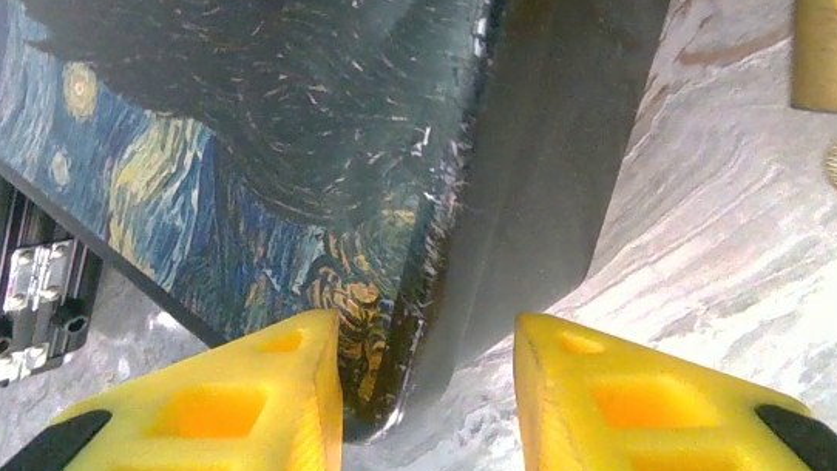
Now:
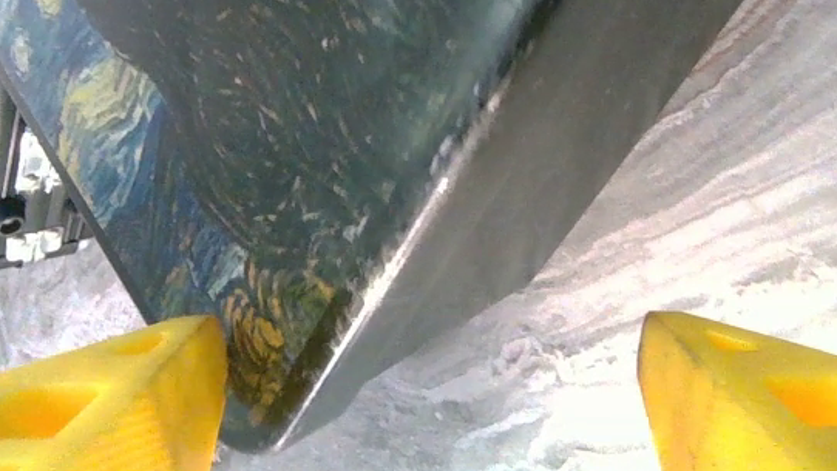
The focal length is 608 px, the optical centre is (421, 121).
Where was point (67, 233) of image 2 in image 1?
[52, 348]
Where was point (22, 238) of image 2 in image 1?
[8, 357]
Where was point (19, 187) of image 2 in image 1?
[7, 307]
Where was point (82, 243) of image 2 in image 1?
[67, 356]
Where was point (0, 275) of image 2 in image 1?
out of view
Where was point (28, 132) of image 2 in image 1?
[16, 254]
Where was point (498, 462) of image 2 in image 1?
out of view
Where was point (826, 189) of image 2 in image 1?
[708, 252]
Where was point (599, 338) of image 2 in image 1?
hidden
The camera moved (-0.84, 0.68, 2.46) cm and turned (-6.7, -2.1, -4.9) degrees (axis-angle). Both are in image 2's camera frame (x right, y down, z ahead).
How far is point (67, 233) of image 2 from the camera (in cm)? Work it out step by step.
In image 1: (52, 348)
Lens distortion: small
With the camera's turn undone = (52, 348) rotated by (6.7, 2.1, 4.9) degrees = (79, 237)
Parallax in x = 79 - 67 = 12 px
Pixels from centre = 79 - 421 = -342 px
Depth = (focal length × move right - pixels from centre × move ahead) / parallax = (608 × (-0.84) - (-342) × 2.46) / 12 = (-510.72 - (-841.32)) / 12 = 330.6 / 12 = 27.6 cm
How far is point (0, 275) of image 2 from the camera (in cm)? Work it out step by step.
In image 1: out of view, so can't triangulate
Depth by eye ≈ 39.5 cm
